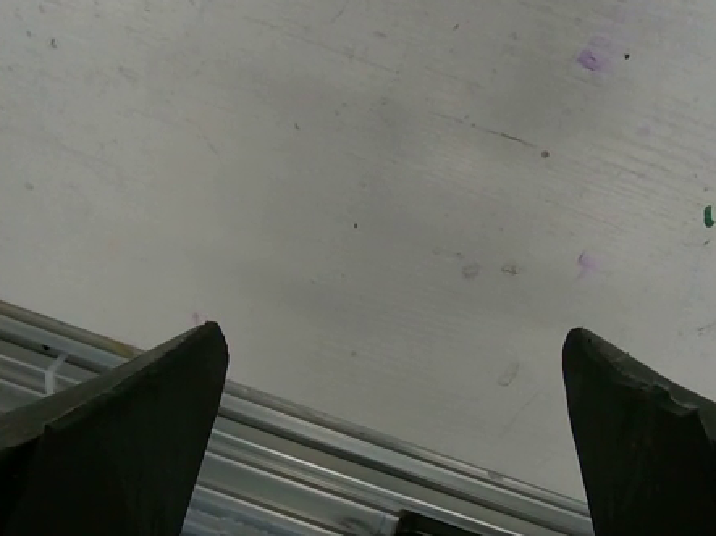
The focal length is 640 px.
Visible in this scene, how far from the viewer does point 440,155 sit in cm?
22.7

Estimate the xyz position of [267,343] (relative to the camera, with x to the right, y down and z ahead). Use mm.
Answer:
(-40, 34, 292)

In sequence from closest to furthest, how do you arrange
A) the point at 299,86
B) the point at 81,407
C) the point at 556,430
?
the point at 81,407, the point at 299,86, the point at 556,430

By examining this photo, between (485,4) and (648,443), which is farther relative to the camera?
(485,4)

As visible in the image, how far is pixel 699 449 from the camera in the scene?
7.7 centimetres

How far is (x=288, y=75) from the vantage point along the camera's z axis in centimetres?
22.7

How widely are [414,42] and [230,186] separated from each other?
0.09m

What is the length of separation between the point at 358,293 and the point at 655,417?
180 millimetres

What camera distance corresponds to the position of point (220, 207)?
10.30 inches

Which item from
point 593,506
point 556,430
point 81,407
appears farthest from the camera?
point 556,430

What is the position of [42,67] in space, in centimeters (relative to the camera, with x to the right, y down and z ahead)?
(-11.9, -7.6, 25.1)

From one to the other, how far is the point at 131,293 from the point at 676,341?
0.23 meters

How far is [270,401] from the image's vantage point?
310mm

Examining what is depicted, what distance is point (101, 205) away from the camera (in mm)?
276

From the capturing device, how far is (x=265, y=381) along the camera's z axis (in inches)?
11.98

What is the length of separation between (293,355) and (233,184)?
84 millimetres

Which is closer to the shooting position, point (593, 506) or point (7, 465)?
point (7, 465)

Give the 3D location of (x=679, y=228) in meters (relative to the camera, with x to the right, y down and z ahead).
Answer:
(0.115, -0.014, 0.217)

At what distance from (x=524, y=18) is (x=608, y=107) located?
4.0cm

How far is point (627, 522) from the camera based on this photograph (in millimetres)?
102

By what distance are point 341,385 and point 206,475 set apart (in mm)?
113

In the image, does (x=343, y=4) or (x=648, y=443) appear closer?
(x=648, y=443)

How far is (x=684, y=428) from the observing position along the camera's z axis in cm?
8.4
